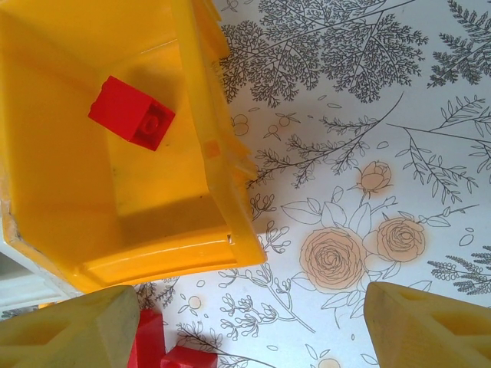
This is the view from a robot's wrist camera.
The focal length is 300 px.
When handing tools across in bottom-to-top image order, which of the red block seen at (x=121, y=109) or the red lego seen at (x=149, y=345) passes over first?
(A) the red lego (B) the red block

A

Sliding the orange bin seen at (x=106, y=211) straight sideways out of the frame, which way is the shorter trip, right or left?
(A) right (B) left

B

In a horizontally flipped print of this photo, which half, right or left, should you tell a friend to check for the red lego seen at (x=149, y=345)?
(A) right (B) left

A

Scanning the photo from top to bottom, which of the red lego seen at (x=149, y=345) or the red block seen at (x=121, y=109) would you reach last?
(A) the red lego (B) the red block

A

